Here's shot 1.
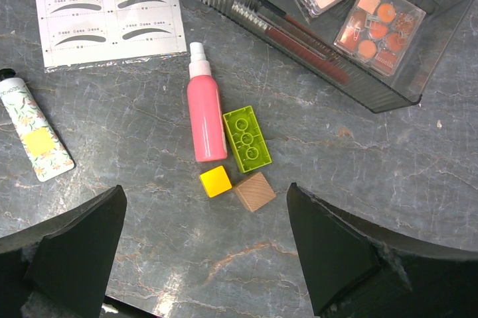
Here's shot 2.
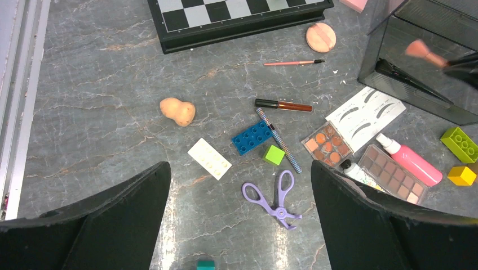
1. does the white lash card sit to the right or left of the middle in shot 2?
Right.
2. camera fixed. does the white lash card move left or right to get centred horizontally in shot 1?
Right.
